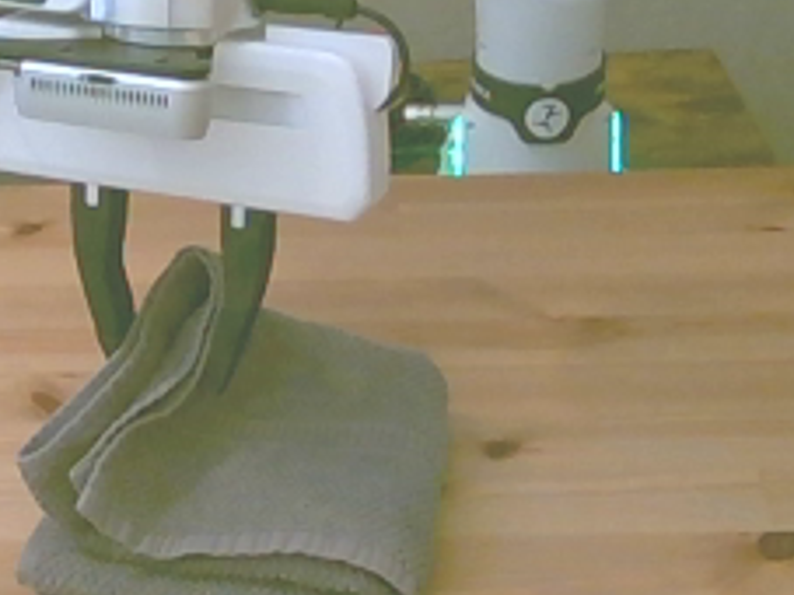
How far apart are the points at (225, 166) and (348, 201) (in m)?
0.058
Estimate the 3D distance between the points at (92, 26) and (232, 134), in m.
0.079
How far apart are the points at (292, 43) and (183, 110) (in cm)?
6.0
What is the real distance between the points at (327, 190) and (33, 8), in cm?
15.3
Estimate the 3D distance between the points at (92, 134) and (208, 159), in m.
0.057
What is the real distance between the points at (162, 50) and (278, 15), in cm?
5.2
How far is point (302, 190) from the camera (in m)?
0.600
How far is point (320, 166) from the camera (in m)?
0.594
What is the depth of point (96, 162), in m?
0.629
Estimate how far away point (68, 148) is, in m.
0.630
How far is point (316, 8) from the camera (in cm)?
58.6
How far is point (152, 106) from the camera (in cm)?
61.0
